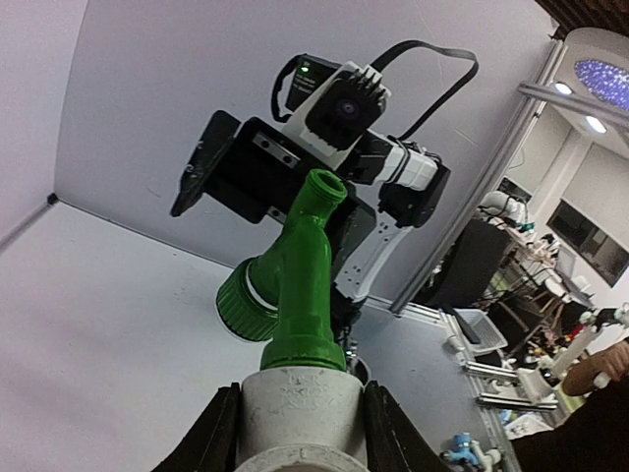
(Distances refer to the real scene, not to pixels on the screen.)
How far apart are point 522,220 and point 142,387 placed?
7.373 feet

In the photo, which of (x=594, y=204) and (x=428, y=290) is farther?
(x=594, y=204)

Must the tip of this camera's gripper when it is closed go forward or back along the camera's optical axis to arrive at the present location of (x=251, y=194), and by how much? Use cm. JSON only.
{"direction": "forward", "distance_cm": 15.9}

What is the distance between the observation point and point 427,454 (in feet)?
0.186

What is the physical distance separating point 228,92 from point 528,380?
1210 mm

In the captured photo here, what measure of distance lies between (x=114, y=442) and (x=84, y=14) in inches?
33.92

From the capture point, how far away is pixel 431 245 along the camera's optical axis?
87.8cm

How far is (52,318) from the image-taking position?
0.477m

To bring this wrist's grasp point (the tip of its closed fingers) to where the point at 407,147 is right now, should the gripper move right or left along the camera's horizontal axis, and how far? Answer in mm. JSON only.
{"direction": "right", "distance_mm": 166}

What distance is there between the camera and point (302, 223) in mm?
141

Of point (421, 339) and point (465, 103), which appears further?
point (421, 339)

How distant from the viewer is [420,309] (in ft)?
3.441

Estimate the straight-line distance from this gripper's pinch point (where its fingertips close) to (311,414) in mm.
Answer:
21

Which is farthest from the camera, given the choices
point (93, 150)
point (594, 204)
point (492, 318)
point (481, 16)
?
point (594, 204)

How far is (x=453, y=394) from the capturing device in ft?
2.476

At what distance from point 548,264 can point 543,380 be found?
6.294ft

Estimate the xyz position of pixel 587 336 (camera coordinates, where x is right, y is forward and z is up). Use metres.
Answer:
(0.851, 0.729, -0.324)

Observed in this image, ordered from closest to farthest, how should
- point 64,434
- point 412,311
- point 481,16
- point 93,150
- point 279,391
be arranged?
point 279,391 < point 64,434 < point 481,16 < point 93,150 < point 412,311

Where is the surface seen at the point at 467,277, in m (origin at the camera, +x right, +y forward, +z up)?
(0.792, 1.507, -0.235)

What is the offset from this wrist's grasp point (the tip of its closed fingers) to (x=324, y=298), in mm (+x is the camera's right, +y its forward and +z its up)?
(6, 24, 27)

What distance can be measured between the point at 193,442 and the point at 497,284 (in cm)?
415.9

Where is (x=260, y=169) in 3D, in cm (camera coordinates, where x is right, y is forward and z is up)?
(-3.4, 24.6, 4.5)

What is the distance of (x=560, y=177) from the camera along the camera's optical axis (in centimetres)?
454.1

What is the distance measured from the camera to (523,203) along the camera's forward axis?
190.7 cm

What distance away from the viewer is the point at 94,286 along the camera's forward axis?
58.9 cm

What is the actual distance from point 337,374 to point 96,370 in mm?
549

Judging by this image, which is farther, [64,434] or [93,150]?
[93,150]
